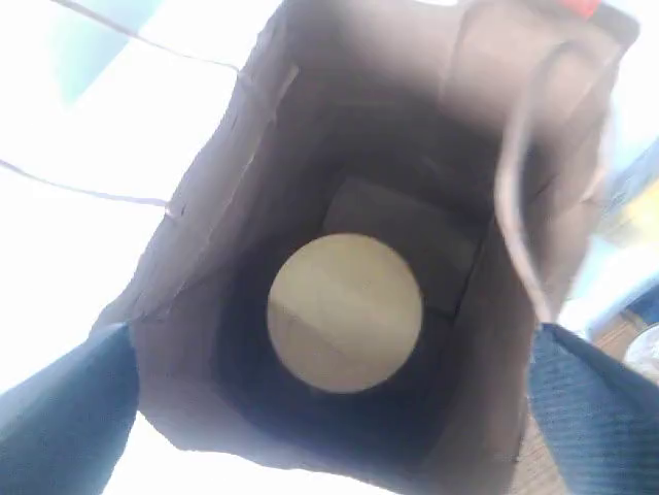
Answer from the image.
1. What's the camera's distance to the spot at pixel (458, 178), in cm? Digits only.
39.6
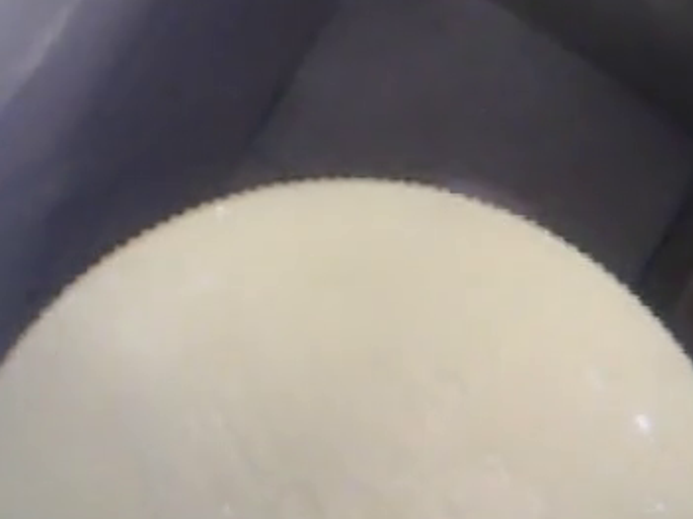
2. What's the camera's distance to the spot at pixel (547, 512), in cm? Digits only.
10.5
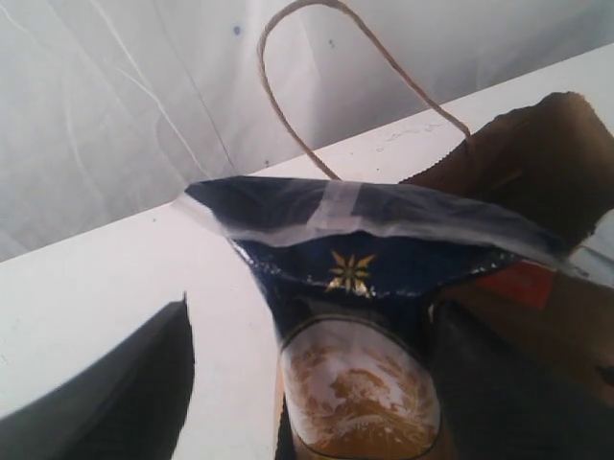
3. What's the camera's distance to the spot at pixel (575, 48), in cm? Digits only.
77.2
